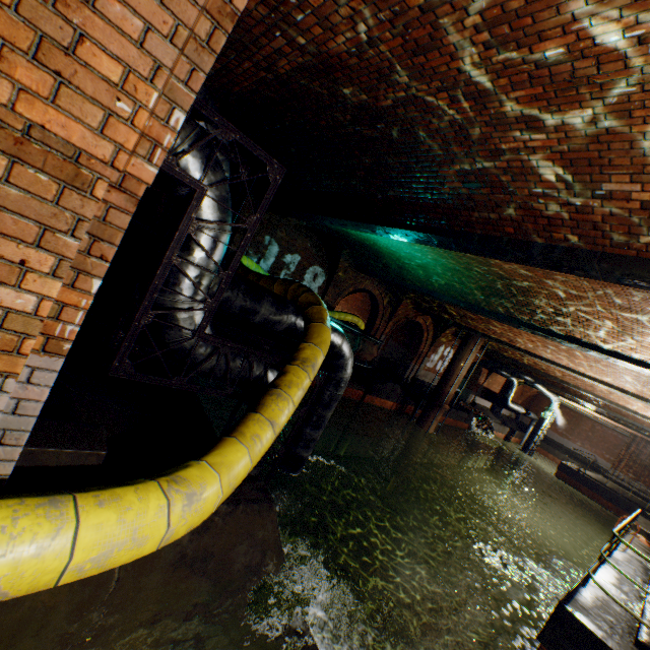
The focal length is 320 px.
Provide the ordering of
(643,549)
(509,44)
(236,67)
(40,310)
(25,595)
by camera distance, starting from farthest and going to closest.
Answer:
1. (643,549)
2. (236,67)
3. (509,44)
4. (25,595)
5. (40,310)

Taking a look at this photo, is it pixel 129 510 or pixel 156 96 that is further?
pixel 129 510

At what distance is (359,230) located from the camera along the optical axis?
7.81 metres

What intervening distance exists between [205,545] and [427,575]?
543 inches

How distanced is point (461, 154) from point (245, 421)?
3.93 meters

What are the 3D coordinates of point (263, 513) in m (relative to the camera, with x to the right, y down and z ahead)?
(-0.62, 1.89, 3.26)

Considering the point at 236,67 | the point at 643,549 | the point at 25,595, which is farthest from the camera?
the point at 643,549

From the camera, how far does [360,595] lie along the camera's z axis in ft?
33.2

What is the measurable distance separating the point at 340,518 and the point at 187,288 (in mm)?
13264

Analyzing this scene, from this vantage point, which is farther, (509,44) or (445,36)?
(445,36)

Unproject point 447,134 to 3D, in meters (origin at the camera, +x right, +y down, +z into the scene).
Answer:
(1.42, -2.20, 3.76)

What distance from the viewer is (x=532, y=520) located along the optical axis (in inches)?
952

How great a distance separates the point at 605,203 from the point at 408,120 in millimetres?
2291

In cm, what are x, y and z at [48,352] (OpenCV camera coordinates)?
(-144, 15, 170)

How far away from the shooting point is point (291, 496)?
1292 centimetres

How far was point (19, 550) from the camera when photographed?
137 cm

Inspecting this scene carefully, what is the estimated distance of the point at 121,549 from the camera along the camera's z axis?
5.57 feet

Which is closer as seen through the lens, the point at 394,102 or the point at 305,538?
the point at 394,102

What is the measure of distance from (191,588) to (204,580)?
115 mm

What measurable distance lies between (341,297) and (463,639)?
1329 centimetres

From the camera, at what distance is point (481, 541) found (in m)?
18.1

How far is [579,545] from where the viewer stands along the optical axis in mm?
22734

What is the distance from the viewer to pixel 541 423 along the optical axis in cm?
2836
